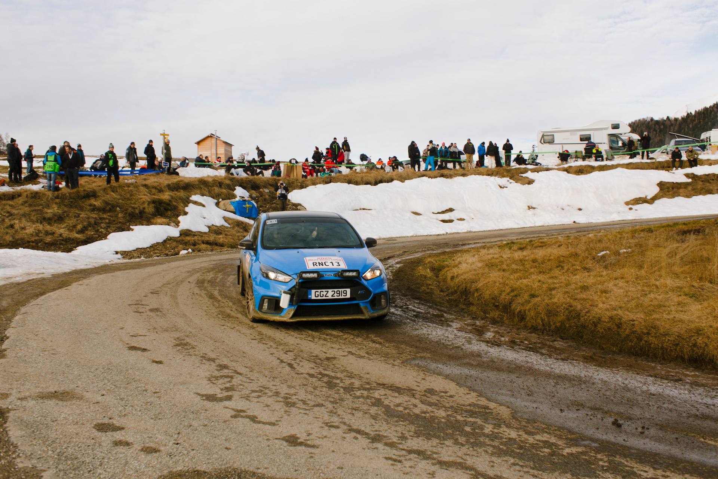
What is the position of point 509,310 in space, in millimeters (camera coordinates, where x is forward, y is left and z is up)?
(7309, -2333, -1095)

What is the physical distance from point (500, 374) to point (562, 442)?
143 cm

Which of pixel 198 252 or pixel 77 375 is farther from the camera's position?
pixel 198 252

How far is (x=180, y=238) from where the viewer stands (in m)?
17.3

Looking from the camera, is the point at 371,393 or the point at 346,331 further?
the point at 346,331

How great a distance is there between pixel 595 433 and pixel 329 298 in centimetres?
341

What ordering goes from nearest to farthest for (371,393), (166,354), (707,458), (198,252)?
(707,458) → (371,393) → (166,354) → (198,252)

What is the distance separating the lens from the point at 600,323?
6082 mm

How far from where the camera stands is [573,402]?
3998 mm

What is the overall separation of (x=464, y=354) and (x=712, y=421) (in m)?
2.30

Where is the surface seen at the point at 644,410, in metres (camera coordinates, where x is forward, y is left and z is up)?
(3.87, -2.34, -1.41)

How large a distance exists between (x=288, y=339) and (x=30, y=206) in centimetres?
1568

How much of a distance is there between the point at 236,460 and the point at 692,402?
381 cm

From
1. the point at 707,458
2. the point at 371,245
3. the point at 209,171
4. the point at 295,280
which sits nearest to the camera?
the point at 707,458

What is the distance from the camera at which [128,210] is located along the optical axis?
18.3m

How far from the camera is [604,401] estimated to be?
4051 millimetres

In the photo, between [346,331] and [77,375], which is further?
[346,331]

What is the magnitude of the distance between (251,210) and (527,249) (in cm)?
1468

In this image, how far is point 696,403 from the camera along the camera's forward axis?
4.04m

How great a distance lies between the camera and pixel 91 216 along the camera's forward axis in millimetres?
16953

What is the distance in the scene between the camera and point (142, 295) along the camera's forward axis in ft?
26.6

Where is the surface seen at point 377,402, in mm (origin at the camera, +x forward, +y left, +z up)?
(3887, -150, -1346)

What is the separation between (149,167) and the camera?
79.6 feet
